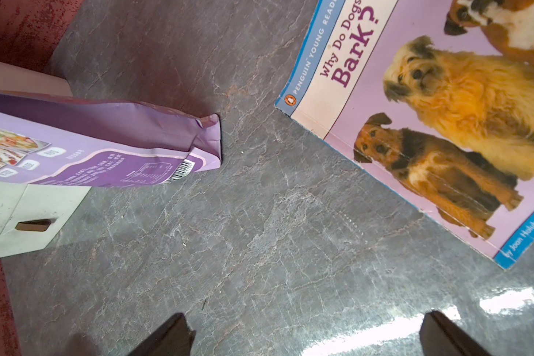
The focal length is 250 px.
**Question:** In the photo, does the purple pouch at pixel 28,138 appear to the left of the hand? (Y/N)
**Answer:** Y

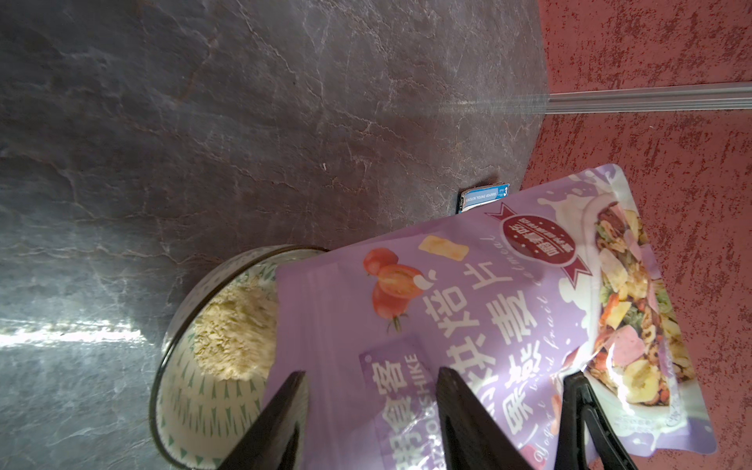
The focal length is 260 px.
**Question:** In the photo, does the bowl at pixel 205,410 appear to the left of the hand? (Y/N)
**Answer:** Y

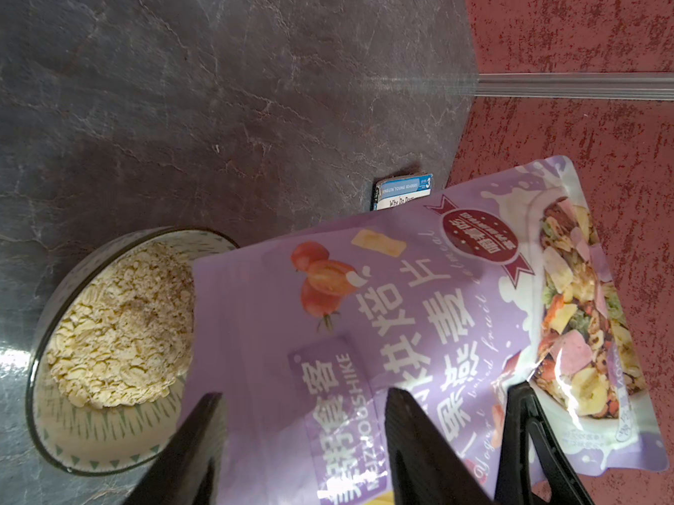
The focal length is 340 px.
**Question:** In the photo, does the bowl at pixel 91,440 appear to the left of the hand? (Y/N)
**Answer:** Y

